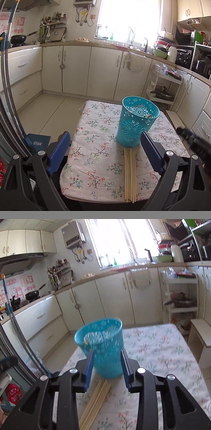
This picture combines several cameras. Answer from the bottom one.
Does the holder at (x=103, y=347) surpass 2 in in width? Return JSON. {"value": true}
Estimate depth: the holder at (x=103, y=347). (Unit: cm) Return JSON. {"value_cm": 21.9}
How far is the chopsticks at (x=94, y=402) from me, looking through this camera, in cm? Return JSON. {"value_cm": 21.8}
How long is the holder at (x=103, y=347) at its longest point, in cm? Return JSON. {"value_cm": 17.8}
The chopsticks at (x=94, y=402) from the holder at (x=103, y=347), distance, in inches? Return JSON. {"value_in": 6.5}
